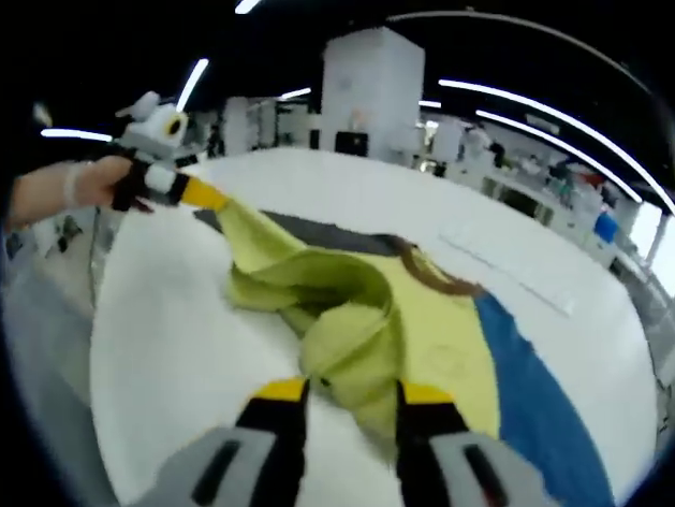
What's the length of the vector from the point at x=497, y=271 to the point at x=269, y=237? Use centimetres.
Best guess: 35.3 centimetres.

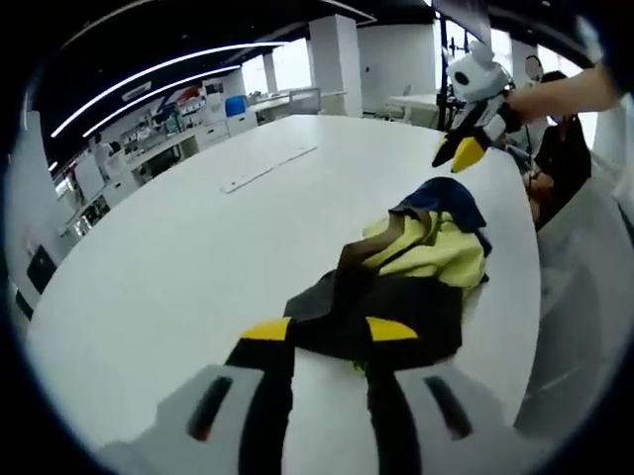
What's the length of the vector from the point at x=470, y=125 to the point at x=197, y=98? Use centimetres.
Best guess: 741.5 centimetres.

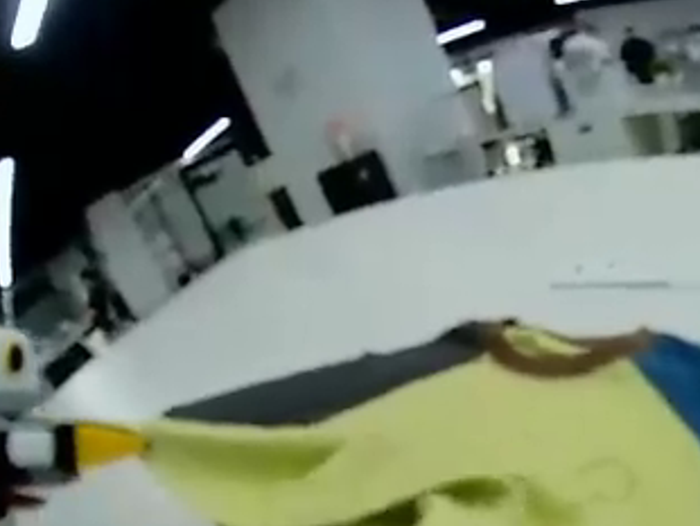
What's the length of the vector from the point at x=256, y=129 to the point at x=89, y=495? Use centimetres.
Best guess: 315.0 centimetres.

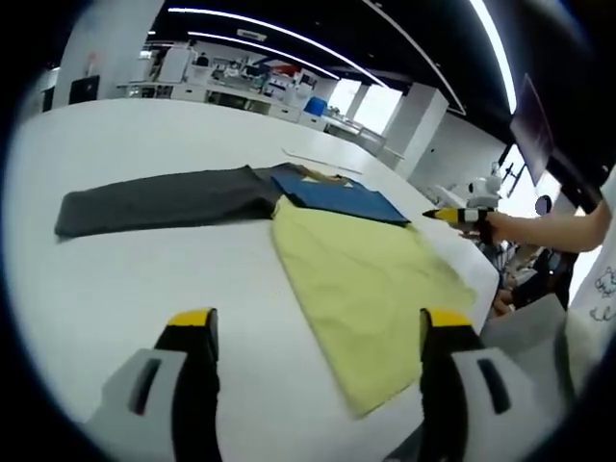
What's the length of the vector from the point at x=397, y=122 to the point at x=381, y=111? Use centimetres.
Best guess: 156.2 centimetres.

